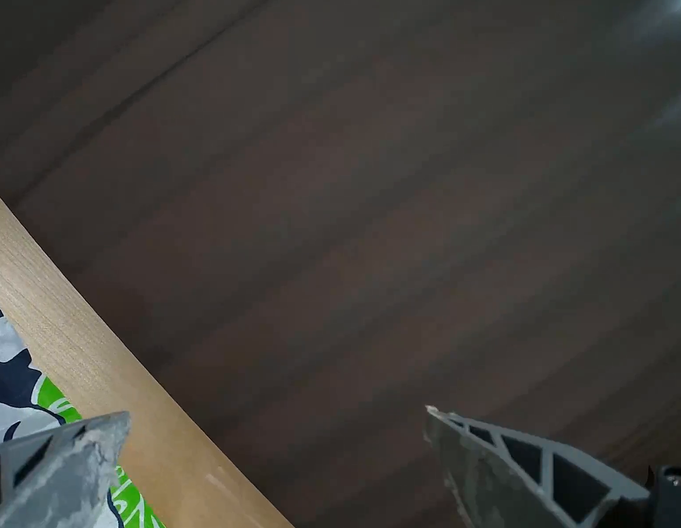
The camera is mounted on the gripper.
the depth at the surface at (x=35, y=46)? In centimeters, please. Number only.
68.3

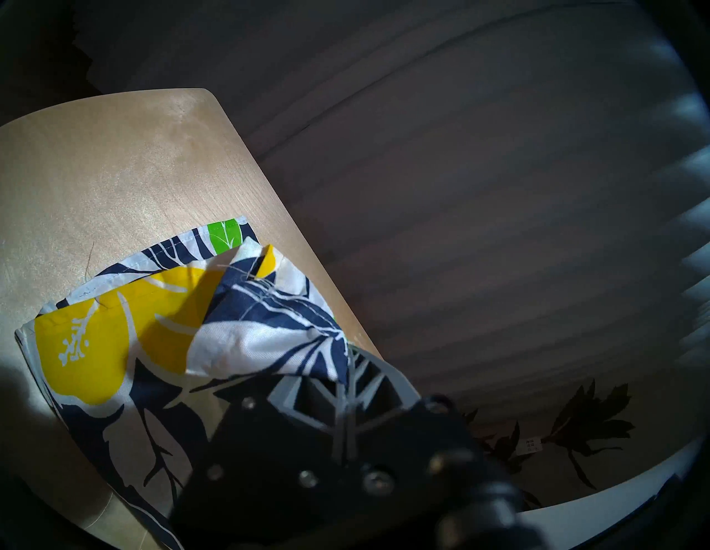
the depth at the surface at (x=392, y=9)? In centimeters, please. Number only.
61.4

